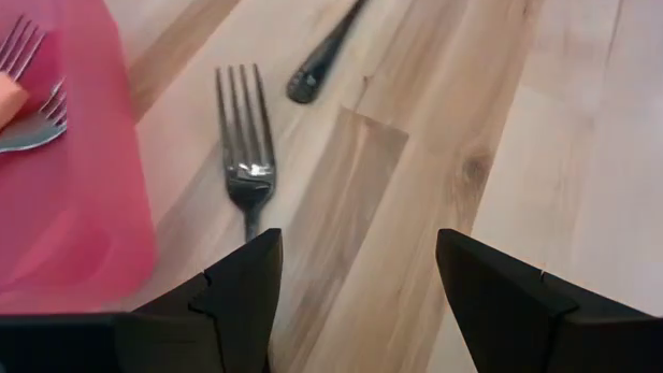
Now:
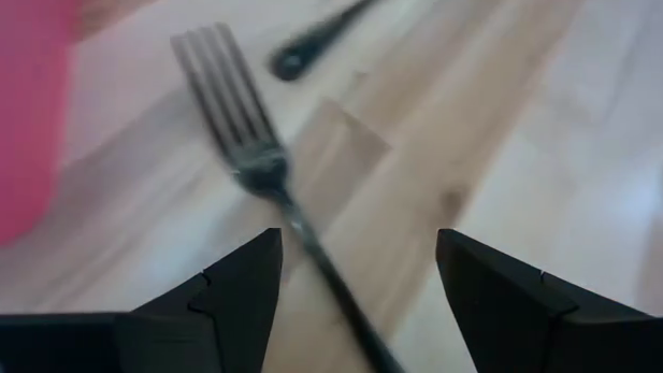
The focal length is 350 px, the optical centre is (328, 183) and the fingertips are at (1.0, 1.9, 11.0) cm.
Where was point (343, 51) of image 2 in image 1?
[347, 60]
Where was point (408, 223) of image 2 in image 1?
[440, 196]
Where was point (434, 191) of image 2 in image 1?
[457, 162]
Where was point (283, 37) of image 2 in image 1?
[294, 64]
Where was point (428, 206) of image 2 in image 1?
[454, 177]
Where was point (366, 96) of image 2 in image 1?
[377, 95]
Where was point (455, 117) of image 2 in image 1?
[461, 91]
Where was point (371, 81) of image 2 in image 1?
[377, 81]
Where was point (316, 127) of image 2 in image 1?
[341, 135]
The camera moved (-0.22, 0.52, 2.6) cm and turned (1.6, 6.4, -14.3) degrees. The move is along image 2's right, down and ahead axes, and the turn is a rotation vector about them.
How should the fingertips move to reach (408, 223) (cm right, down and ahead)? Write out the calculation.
In image 1: (440, 196)
Lens distortion: small
With the camera's turn undone = (440, 196) rotated by (-1.6, -6.4, 14.3) degrees = (391, 227)
Shift in x = 391 - 408 = -17 px
Pixels from centre = 391 - 328 = 63 px
Depth = (focal length * move right - pixels from centre * move ahead) / shift = (350 * (-0.22) - 63 * 2.6) / (-17) = (-77 - 163.8) / (-17) = -240.8 / (-17) = 14.2 cm
Right of the camera = (x - centre x) * depth / focal length = (408 - 328) * 14.2 / 350 = 3.2 cm
Down from the camera = (y - centre y) * depth / focal length = (223 - 183) * 14.2 / 350 = 1.6 cm
From the fingertips = (right, down, depth) - fingertips = (3.2, 1.6, 14.2) - (1.0, 1.9, 11.0) = (2.2, -0.3, 3.2) cm
Between the fingers? no
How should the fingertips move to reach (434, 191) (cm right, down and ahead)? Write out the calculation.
In image 1: (457, 162)
Lens distortion: small
With the camera's turn undone = (457, 162) rotated by (-1.6, -6.4, 14.3) degrees = (414, 199)
Shift in x = 414 - 434 = -20 px
Pixels from centre = 414 - 328 = 86 px
Depth = (focal length * move right - pixels from centre * move ahead) / shift = (350 * (-0.22) - 86 * 2.6) / (-20) = (-77 - 223.6) / (-20) = -300.6 / (-20) = 15.0 cm
Right of the camera = (x - centre x) * depth / focal length = (434 - 328) * 15.0 / 350 = 4.5 cm
Down from the camera = (y - centre y) * depth / focal length = (191 - 183) * 15.0 / 350 = 0.3 cm
From the fingertips = (right, down, depth) - fingertips = (4.5, 0.3, 15.0) - (1.0, 1.9, 11.0) = (3.5, -1.6, 4.0) cm
Between the fingers? no
